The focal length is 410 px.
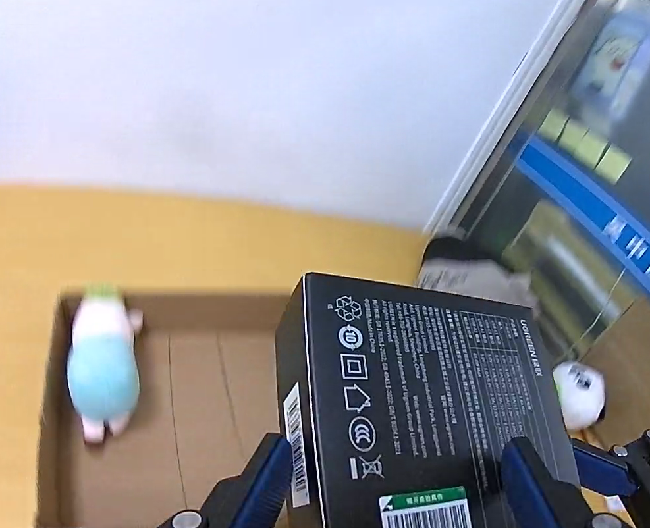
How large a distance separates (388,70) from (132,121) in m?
0.59

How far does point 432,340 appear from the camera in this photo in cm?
12.5

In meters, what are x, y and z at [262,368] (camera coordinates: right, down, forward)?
(-0.100, 0.158, 0.610)

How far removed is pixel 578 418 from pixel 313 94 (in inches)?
36.32

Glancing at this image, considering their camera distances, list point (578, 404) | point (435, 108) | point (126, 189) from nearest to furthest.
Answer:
point (578, 404), point (126, 189), point (435, 108)

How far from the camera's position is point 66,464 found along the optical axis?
1.243 feet

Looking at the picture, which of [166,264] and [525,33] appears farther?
[525,33]

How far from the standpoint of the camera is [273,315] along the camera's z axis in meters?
0.67

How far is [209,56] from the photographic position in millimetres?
768

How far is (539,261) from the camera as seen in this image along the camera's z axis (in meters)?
1.00

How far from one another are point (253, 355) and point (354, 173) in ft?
2.00

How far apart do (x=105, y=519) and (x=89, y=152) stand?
2.520 ft

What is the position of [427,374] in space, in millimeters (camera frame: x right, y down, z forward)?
(31, 33, 117)

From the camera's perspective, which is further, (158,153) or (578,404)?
(158,153)

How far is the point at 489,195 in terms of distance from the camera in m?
1.17

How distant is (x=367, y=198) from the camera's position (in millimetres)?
1124

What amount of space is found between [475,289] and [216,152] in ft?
2.19

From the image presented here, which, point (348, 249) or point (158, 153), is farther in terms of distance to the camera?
point (348, 249)

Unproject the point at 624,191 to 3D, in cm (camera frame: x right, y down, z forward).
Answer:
(69.7, -21.0, 76.8)

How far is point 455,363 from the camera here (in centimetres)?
12.3

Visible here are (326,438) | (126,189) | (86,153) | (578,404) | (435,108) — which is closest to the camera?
(326,438)

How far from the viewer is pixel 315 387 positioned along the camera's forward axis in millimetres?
105

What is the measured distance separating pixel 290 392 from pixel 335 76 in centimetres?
89.2
